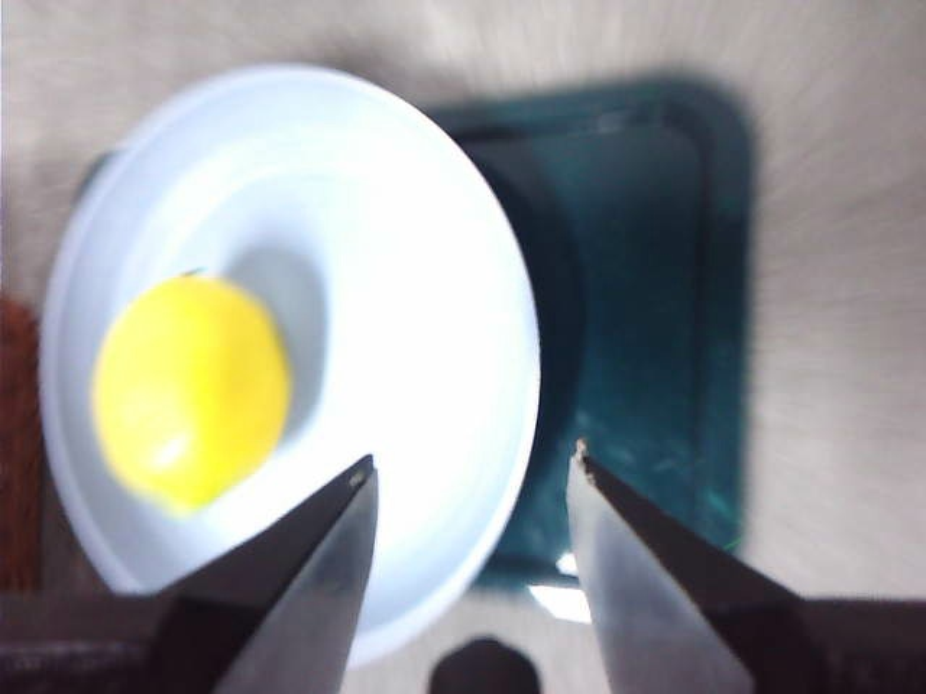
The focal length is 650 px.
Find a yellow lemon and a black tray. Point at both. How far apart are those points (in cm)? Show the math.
Yellow lemon: at (190, 392), depth ≈ 19.3 cm
Black tray: at (651, 289), depth ≈ 19.8 cm
Offset across the image ≈ 14.1 cm
Depth offset = 19.8 - 19.3 = 0.5 cm
Straight-line distance = √(offset across the image² + depth offset²) = √(14.1² + 0.5²) = 14.1 cm
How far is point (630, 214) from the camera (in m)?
0.199
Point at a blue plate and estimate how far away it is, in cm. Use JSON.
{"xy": [421, 289], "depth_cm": 21.6}
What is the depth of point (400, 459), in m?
0.224
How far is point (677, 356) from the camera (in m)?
0.195
